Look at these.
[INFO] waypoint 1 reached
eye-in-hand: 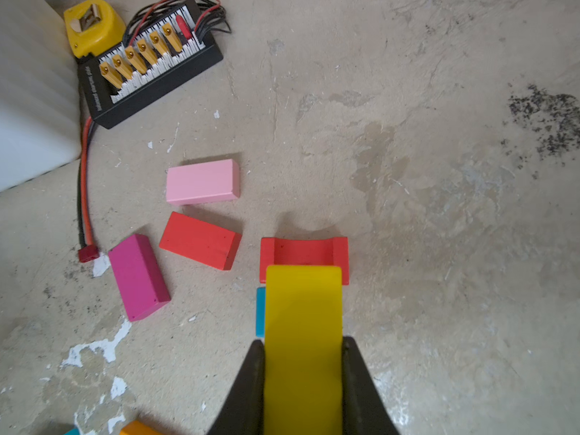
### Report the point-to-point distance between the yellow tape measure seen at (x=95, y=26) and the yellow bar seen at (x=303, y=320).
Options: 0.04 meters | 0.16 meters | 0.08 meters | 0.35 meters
0.35 meters

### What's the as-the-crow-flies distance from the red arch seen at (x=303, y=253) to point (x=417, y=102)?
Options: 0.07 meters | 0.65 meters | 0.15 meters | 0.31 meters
0.15 meters

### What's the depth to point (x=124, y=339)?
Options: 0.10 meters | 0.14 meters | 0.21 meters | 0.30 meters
0.21 meters

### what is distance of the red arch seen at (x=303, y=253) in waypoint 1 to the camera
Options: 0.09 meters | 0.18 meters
0.18 meters

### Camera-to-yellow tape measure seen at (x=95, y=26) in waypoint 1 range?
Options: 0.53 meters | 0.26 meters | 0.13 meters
0.26 meters

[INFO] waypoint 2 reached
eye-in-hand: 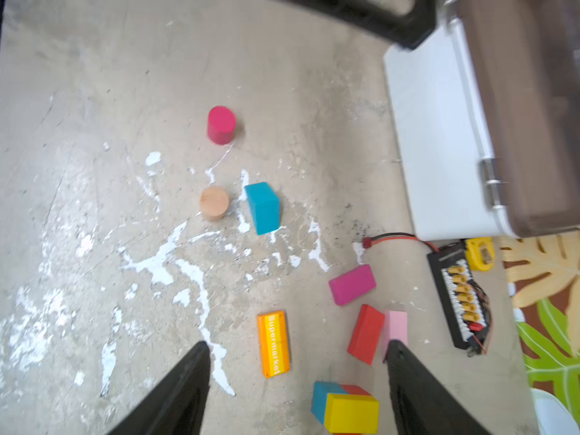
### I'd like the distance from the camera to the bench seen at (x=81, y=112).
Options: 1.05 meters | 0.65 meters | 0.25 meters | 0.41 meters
0.25 meters

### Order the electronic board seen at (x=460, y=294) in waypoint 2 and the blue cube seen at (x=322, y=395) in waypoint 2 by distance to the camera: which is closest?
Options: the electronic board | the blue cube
the blue cube

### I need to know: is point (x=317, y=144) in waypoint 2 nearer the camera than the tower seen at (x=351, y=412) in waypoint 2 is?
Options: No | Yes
No

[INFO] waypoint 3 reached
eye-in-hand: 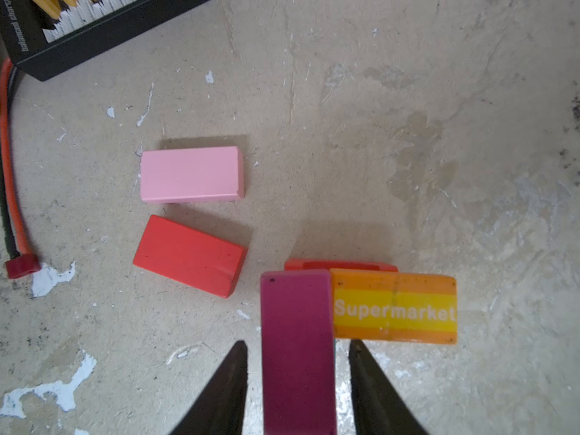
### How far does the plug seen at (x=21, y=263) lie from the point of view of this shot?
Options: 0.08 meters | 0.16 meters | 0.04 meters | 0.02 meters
0.16 meters

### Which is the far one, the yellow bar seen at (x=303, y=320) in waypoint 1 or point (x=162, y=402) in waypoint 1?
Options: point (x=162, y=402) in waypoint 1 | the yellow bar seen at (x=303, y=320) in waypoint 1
point (x=162, y=402) in waypoint 1

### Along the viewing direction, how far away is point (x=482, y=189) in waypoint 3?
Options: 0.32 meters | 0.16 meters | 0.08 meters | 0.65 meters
0.16 meters

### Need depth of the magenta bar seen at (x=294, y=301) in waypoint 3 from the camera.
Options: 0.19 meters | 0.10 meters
0.10 meters

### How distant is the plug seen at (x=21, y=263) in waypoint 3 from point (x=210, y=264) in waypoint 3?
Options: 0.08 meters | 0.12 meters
0.12 meters

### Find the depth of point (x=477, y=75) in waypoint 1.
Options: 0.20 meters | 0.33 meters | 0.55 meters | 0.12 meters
0.20 meters

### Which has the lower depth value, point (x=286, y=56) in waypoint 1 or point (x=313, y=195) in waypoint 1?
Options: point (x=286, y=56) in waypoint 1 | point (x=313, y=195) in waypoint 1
point (x=313, y=195) in waypoint 1

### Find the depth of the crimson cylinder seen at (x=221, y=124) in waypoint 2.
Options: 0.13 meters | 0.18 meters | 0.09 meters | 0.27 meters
0.27 meters

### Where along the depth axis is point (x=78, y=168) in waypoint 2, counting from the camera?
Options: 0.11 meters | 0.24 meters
0.24 meters

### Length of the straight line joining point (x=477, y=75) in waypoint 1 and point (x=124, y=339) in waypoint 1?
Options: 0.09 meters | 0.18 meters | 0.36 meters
0.36 meters

